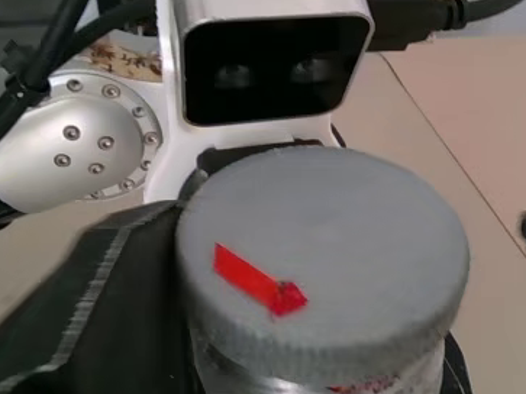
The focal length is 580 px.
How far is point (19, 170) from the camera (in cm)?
21.3
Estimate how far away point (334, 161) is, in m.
0.11
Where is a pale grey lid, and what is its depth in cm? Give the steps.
Position in the image: (342, 223)
Edges: (180, 265), (468, 265)
Apparent size = 468 − 180 = 288 px
Physical size ≈ 4.3 cm
Distance from the camera = focal length × physical size ÷ apparent size = 580 × 4.3 ÷ 288 = 8.7 cm
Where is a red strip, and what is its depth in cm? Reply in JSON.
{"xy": [281, 297], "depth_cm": 8.0}
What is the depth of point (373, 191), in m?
0.10
